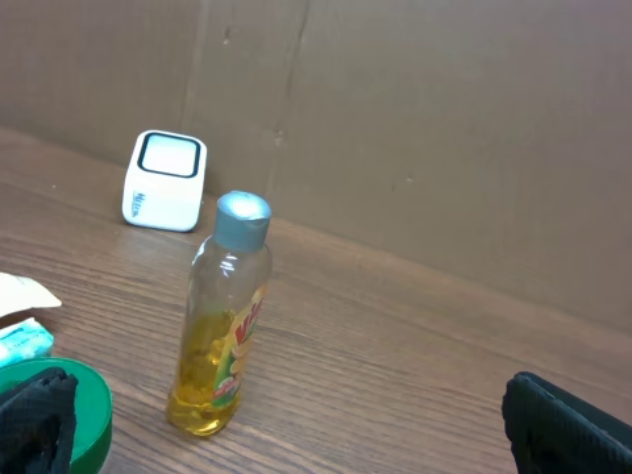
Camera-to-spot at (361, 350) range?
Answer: It's roughly 41.5 centimeters from the lens.
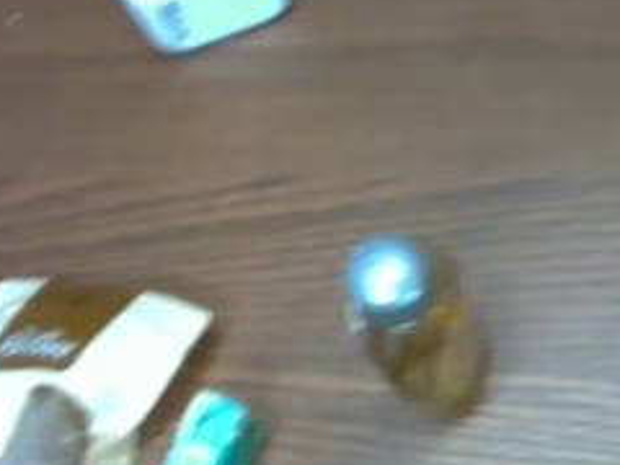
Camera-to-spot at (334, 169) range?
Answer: It's roughly 52.5 centimeters from the lens.
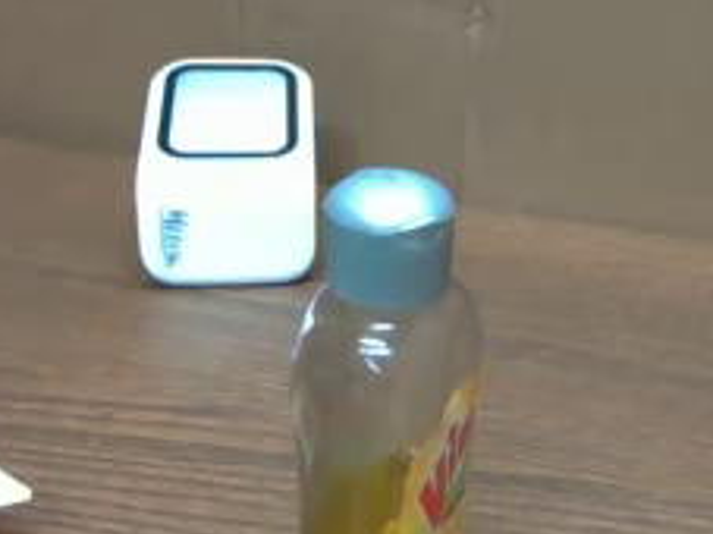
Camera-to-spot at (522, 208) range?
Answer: It's roughly 64.6 centimeters from the lens.
